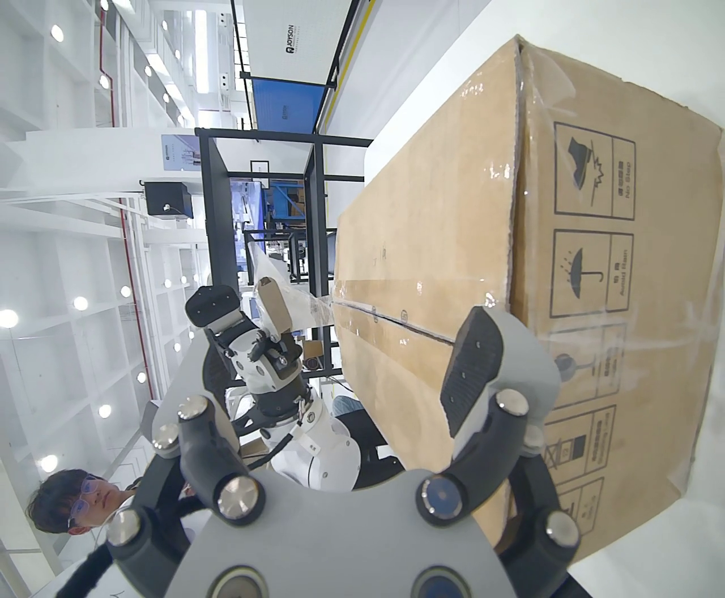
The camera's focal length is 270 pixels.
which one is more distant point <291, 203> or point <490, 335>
point <291, 203>
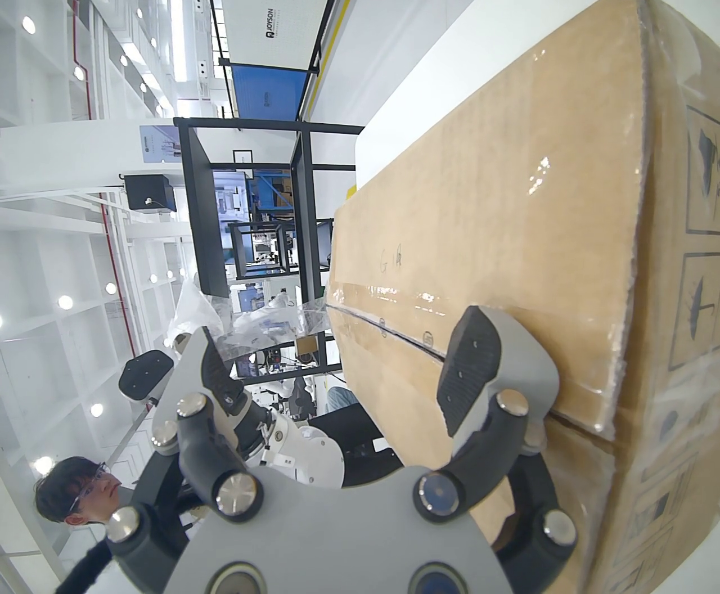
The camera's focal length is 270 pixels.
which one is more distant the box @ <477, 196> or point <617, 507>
box @ <477, 196>
